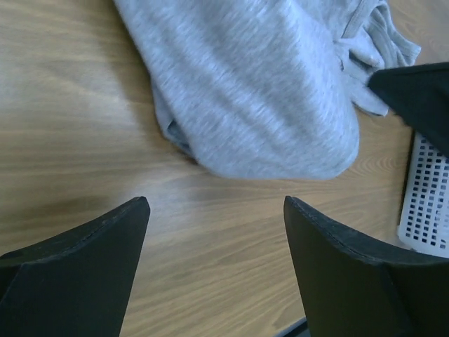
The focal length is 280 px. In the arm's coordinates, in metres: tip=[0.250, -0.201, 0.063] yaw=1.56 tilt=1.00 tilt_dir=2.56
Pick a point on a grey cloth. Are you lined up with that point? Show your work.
Grey cloth: pixel (253, 93)
Going straight down, the gripper lands at: (167, 189)
Offset right in the image ≈ 0.017 m
Offset up in the image ≈ 0.059 m
Image right, in the arm's axes = (cos(yaw), sin(yaw)) = (cos(1.56), sin(1.56)) = (0.011, 1.000)
Image up, in the arm's axes = (-sin(yaw), cos(yaw)) = (-1.000, 0.011)
Move = offset right * image right + offset up * image up = 0.017 * (0.011, 1.000) + 0.059 * (-1.000, 0.011) = (-0.059, 0.018) m
New position = tip + move = (0.250, -0.201) + (-0.059, 0.018) = (0.191, -0.183) m
Length of the move = sqrt((-0.059)^2 + 0.018^2) = 0.062 m
Lined up (within 0.02 m)? 0.062 >= 0.02, so no
